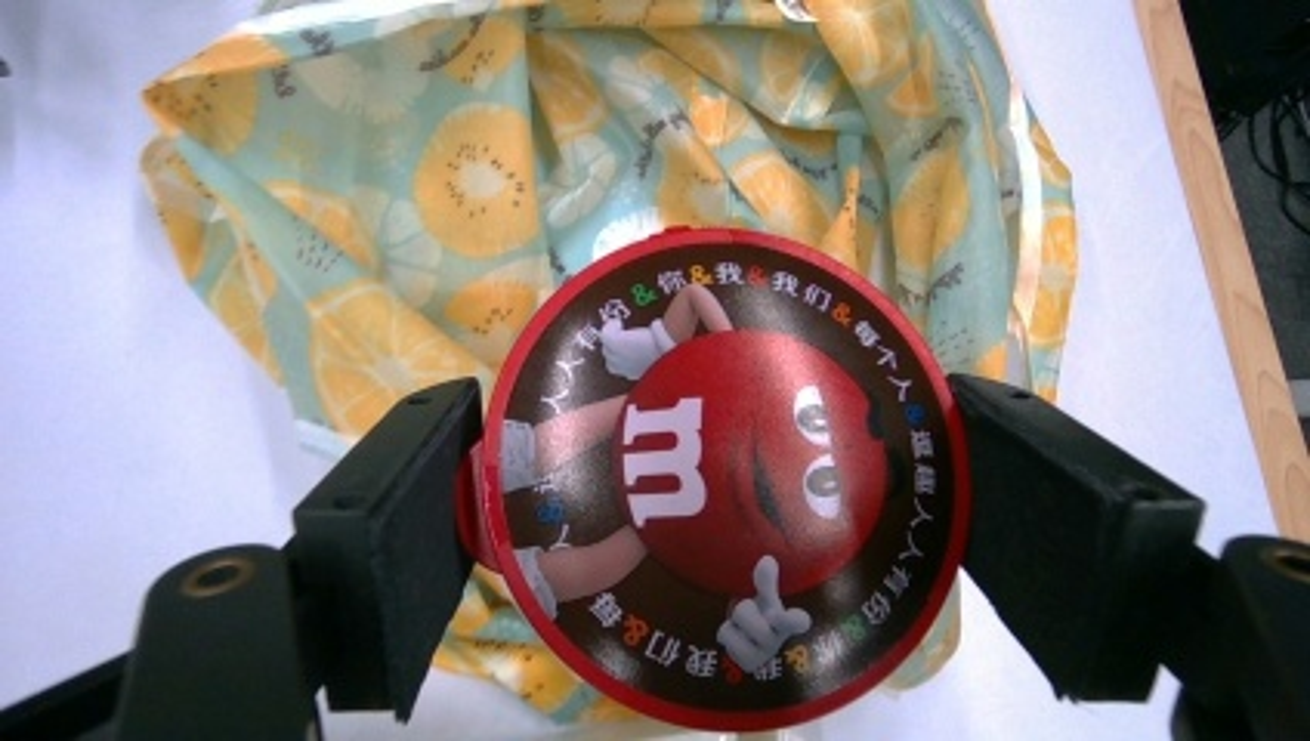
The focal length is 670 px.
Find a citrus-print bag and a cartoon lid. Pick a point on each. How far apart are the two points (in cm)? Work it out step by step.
Citrus-print bag: pixel (412, 152), depth ≈ 21.3 cm
Cartoon lid: pixel (724, 473), depth ≈ 8.4 cm
Difference across the image ≈ 11.9 cm
Depth difference = 21.3 - 8.4 = 12.9 cm
Straight-line distance = sqrt(difference across the image^2 + depth difference^2) = sqrt(11.9^2 + 12.9^2) = 17.6 cm
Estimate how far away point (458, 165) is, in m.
0.213
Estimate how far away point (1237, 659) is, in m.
0.058
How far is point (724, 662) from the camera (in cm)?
8.2
